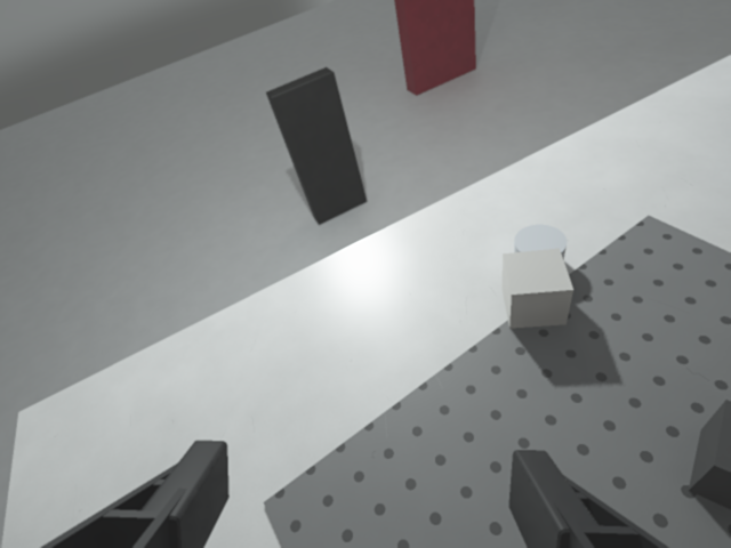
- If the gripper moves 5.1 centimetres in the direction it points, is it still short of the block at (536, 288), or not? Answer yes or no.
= Yes.
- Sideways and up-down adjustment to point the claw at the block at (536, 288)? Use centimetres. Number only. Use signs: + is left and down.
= [-9.1, -3.5]
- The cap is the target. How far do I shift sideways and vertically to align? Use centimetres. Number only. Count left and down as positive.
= [-10.8, -5.9]
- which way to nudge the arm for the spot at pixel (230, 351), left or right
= left
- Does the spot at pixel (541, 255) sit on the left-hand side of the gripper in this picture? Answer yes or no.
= No.
